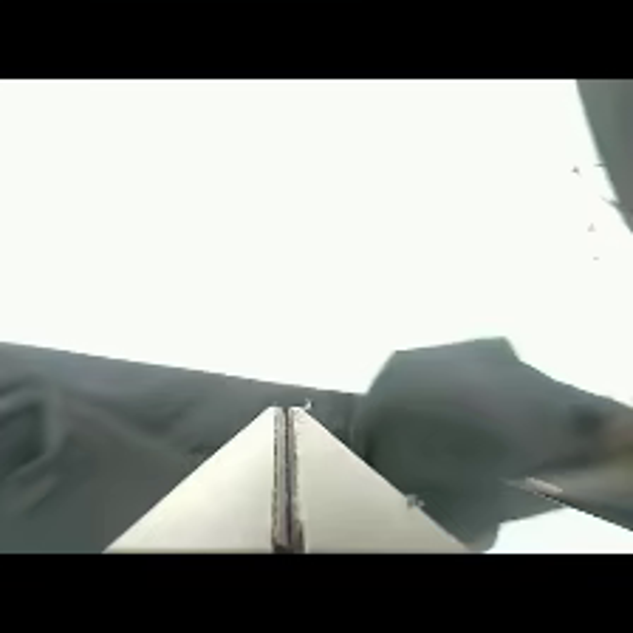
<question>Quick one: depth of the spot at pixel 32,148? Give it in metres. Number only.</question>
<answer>0.454</answer>
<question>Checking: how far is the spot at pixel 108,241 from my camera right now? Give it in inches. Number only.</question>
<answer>18.7</answer>
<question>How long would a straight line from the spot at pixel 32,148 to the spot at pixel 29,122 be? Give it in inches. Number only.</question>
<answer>0.7</answer>
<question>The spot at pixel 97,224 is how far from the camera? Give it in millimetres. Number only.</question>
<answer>473</answer>
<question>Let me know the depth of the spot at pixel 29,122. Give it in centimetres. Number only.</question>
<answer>45.3</answer>
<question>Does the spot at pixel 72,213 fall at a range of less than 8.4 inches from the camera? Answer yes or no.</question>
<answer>No.</answer>
